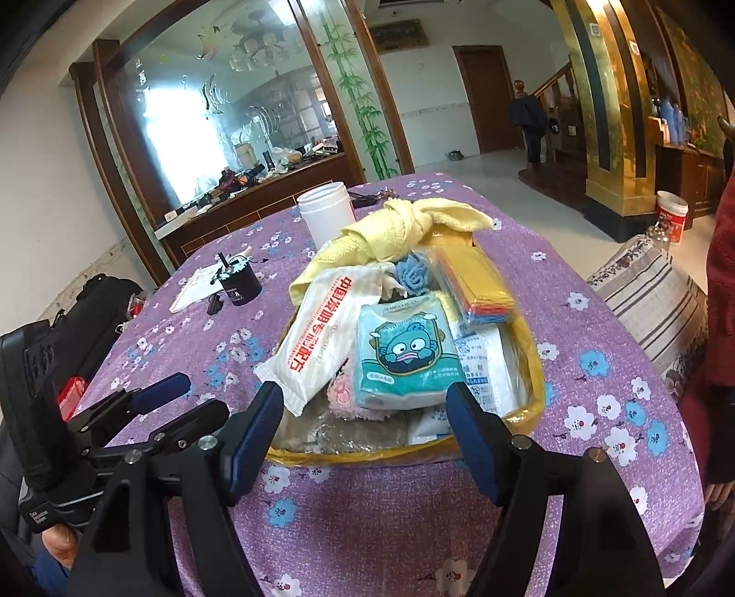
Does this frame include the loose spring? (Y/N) N
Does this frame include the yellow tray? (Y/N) Y
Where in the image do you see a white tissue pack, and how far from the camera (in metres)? (x=317, y=340), 0.195 m
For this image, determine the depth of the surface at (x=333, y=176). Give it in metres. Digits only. 1.267
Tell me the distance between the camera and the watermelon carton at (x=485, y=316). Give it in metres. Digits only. not in view
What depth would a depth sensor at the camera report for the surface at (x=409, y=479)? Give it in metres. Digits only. 0.153
